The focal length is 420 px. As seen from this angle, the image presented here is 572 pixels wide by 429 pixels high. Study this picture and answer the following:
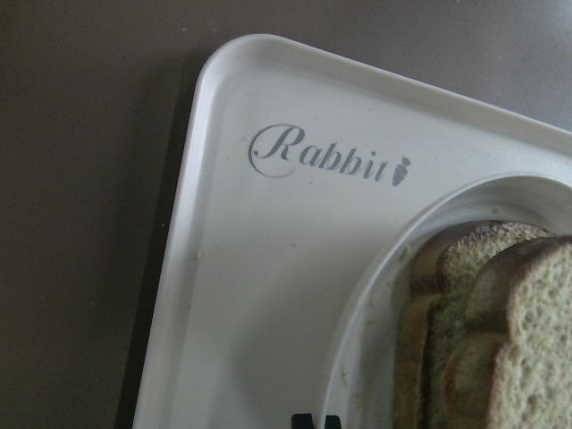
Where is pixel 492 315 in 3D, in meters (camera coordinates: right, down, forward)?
(0.073, 0.035, 0.148)

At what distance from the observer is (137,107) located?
182 mm

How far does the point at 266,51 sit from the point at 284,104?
0.025 m

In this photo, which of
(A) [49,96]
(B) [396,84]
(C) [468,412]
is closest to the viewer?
(C) [468,412]

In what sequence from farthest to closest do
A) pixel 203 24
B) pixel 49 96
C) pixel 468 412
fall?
pixel 203 24 → pixel 49 96 → pixel 468 412

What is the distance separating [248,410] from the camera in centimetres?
18.4

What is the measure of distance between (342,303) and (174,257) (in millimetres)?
83

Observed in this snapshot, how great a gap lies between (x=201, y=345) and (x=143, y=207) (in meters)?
0.065

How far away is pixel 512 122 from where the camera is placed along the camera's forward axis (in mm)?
243

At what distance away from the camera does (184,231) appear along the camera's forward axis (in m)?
0.181

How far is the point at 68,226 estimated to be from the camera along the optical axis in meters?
0.169

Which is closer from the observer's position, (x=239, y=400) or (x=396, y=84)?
(x=239, y=400)

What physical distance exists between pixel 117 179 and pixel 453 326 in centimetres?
14.9

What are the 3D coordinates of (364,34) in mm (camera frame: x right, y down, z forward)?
(41, -97, 222)

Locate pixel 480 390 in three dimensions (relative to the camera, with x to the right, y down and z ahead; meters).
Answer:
(0.065, 0.058, 0.140)

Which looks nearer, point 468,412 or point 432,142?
point 468,412

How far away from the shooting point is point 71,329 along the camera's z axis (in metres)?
0.167

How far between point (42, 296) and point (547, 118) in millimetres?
291

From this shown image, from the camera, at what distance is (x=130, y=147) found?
18.0 centimetres

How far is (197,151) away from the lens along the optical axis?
7.31 inches

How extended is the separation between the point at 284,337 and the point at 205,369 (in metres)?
0.038

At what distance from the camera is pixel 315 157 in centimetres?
20.5

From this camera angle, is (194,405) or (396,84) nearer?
(194,405)
